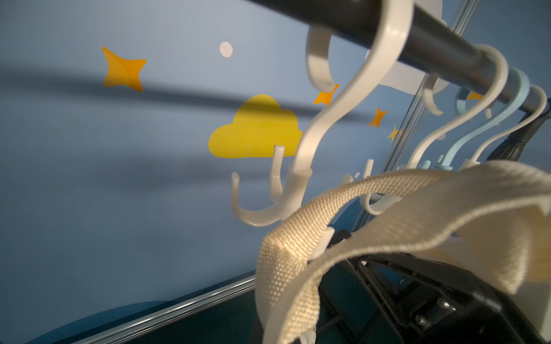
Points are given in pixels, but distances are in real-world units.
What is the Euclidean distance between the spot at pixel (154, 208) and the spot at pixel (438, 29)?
0.441 m
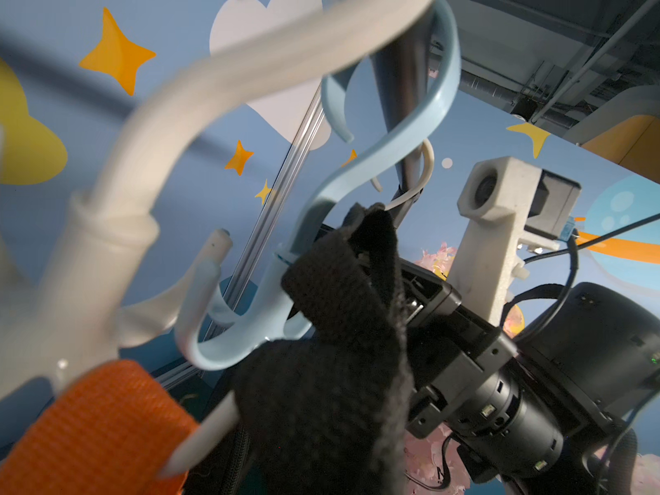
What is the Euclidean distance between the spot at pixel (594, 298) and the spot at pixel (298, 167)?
0.611 m
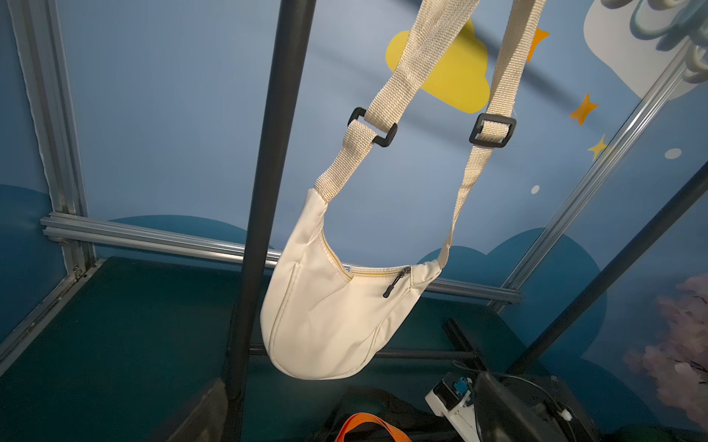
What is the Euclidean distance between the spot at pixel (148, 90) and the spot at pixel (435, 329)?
0.756 m
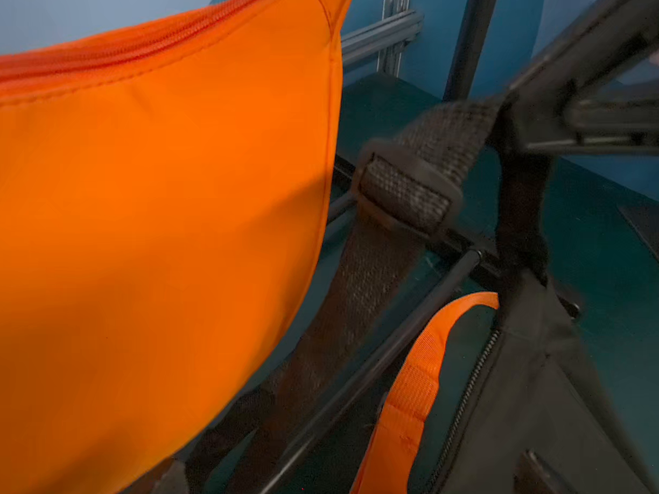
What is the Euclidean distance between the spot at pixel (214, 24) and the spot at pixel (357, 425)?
0.282 m
